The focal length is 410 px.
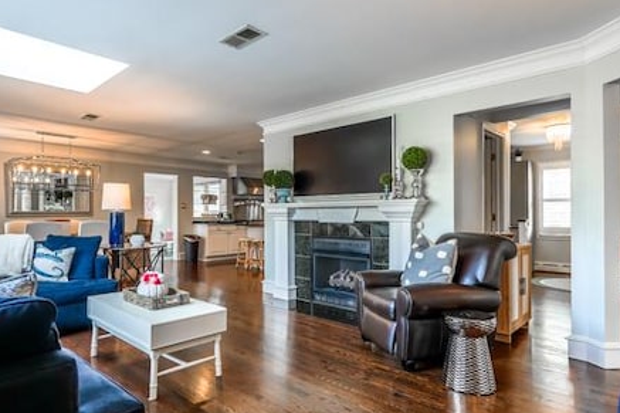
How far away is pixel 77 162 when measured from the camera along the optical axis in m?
7.82

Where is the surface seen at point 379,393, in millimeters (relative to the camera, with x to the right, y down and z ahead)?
(429, 1173, 2545)

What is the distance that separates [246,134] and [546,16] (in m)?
4.57

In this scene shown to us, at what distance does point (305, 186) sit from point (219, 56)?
220 cm

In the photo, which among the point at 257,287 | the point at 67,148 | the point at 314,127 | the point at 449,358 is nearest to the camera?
the point at 449,358

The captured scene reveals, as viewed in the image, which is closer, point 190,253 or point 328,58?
point 328,58

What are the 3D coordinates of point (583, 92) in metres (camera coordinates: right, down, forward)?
(2.09, -0.86, 3.32)

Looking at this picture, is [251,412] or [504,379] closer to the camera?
[251,412]

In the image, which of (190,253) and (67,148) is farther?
(190,253)

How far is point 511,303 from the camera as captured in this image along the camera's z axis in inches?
148

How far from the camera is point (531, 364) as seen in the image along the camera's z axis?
315 centimetres

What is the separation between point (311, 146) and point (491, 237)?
7.92ft

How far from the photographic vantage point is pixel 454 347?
2.68 meters

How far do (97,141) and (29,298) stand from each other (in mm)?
6785

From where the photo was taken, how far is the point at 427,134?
418 cm

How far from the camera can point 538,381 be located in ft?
9.26

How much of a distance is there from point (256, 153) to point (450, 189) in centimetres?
583

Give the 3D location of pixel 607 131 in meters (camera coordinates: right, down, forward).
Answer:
(2.18, -0.55, 3.19)

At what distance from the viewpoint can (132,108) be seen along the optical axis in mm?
4852

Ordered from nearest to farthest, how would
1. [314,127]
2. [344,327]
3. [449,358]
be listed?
[449,358]
[344,327]
[314,127]

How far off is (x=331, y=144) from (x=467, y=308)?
2.58 meters

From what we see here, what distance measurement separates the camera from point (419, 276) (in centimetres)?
339

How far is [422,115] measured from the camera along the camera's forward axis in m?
4.23
